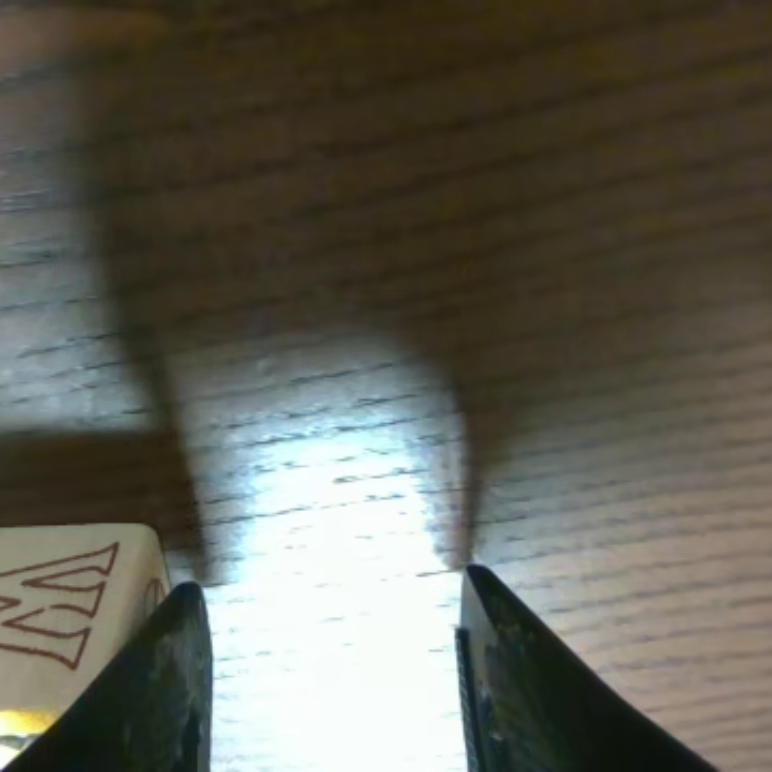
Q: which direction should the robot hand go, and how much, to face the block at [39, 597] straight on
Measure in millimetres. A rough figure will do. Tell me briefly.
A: Roughly 35 mm left and 10 mm up.
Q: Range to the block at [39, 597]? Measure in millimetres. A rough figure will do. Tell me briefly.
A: About 87 mm.
